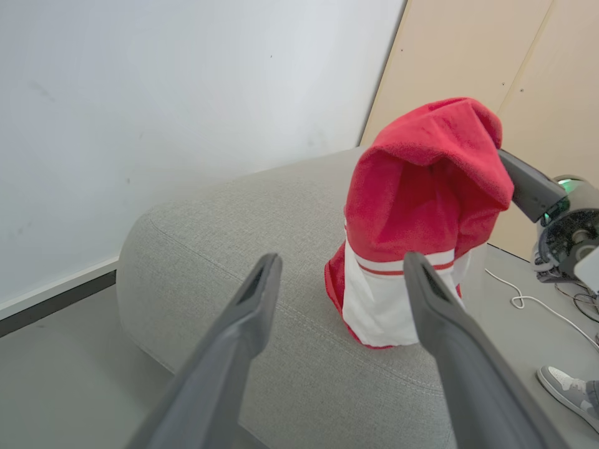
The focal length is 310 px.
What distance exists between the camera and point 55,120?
0.537 meters

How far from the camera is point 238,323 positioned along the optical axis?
7.9cm

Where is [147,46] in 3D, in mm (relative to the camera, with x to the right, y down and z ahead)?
(-282, -333, 604)

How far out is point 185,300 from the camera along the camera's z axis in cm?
43.0

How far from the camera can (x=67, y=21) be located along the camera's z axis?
490mm

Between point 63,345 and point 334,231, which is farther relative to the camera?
point 63,345

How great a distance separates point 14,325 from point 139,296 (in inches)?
13.56

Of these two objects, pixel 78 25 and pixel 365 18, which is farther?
pixel 365 18

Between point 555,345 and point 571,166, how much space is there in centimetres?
73.8

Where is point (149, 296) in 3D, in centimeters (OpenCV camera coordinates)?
(-22.0, 10.6, 46.7)

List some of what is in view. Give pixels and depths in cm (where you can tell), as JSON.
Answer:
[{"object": "white cable", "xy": [565, 319]}, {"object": "beige panel", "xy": [559, 57], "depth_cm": 107.7}, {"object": "garment", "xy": [428, 188], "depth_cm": 19.1}, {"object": "seat", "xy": [234, 249], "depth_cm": 43.9}]

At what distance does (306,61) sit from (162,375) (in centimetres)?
95.9

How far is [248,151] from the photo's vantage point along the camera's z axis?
0.970 meters

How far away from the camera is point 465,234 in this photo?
197 millimetres

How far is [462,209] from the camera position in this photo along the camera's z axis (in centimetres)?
19.1

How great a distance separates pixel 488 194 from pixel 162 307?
17.45 inches

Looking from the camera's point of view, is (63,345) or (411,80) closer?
(63,345)

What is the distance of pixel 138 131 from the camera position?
0.665 metres
